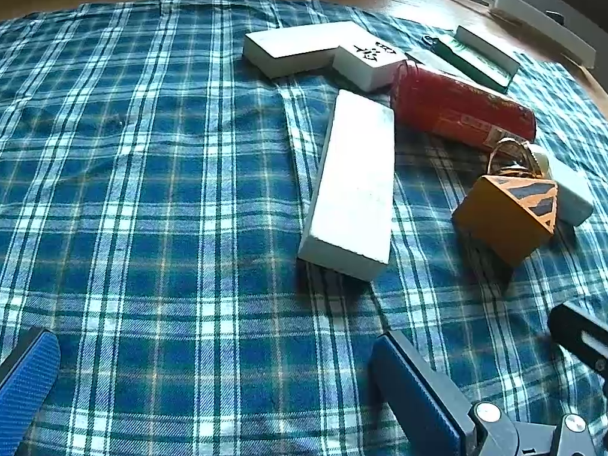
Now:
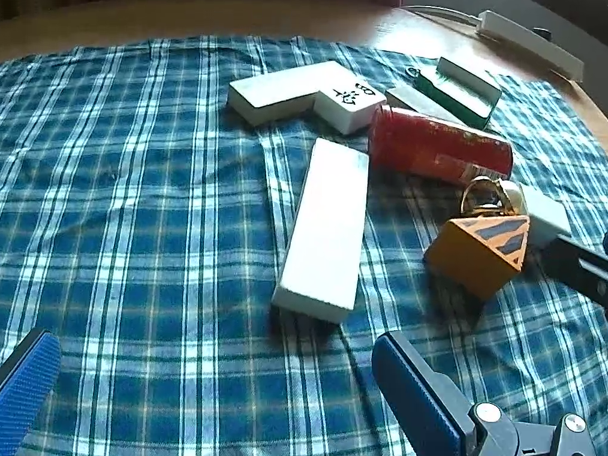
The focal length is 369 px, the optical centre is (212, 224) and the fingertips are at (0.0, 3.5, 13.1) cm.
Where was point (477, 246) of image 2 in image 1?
[510, 205]
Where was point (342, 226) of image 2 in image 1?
[369, 180]
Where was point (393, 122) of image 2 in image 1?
[418, 78]
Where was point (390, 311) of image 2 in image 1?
[422, 271]
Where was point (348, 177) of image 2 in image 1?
[373, 130]
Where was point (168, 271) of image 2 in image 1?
[181, 221]
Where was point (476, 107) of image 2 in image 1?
[495, 76]
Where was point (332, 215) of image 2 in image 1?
[359, 168]
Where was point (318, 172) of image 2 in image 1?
[343, 121]
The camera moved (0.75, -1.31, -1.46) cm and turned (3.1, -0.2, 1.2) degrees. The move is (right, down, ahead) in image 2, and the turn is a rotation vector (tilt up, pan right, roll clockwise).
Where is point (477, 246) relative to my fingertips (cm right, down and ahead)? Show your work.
In image 1: (510, 205)
Lens distortion: too large to triangulate
Depth ≈ 12.5 cm
Right of the camera ≈ 11.1 cm
Down from the camera ≈ 1.0 cm
Offset = (right, down, depth) - fingertips = (11.1, 1.0, 12.5) - (0.0, 3.5, 13.1) = (11.1, -2.5, -0.6) cm
Would closing now pinch that exact spot? no
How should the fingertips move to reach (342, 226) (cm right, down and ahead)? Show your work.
In image 1: (369, 180)
Lens distortion: too large to triangulate
Depth ≈ 14.6 cm
Right of the camera ≈ 5.3 cm
Down from the camera ≈ 0.1 cm
Offset = (right, down, depth) - fingertips = (5.3, 0.1, 14.6) - (0.0, 3.5, 13.1) = (5.3, -3.4, 1.5) cm
Would closing now pinch that exact spot? no
